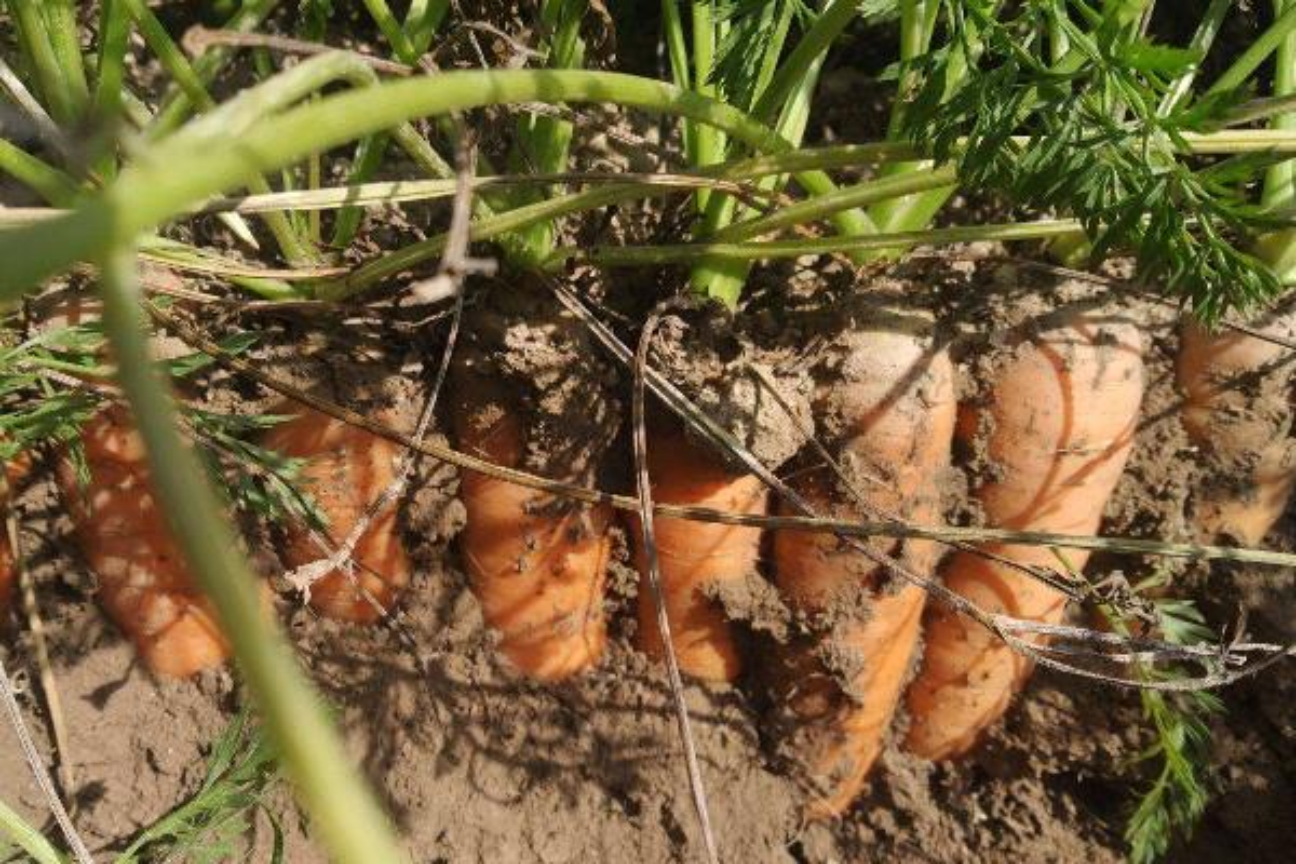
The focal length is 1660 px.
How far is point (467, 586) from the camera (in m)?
0.48
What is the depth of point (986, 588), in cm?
48.4
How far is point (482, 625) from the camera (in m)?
0.48
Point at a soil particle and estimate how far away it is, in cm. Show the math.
Pixel: (737, 381)
Edges: (666, 316), (804, 441)
Apparent size = sqrt((804 - 666)^2 + (441 - 316)^2) = 186 px
Actual size ≈ 4.8 cm
Distance from the camera = focal length * actual size / apparent size = 1660 * 4.8 / 186 = 42.8 cm
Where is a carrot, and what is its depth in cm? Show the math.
Pixel: (843, 575)
Edges: (821, 817), (903, 325)
Apparent size = sqrt((903 - 821)^2 + (817 - 325)^2) = 499 px
Actual size ≈ 14.1 cm
Distance from the camera = focal length * actual size / apparent size = 1660 * 14.1 / 499 = 46.9 cm
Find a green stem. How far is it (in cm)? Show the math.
Pixel: (808, 245)
Edges: (545, 262), (1076, 227)
Apparent size = sqrt((1076 - 545)^2 + (262 - 227)^2) = 532 px
Actual size ≈ 13.3 cm
Distance from the camera = focal length * actual size / apparent size = 1660 * 13.3 / 532 = 41.5 cm
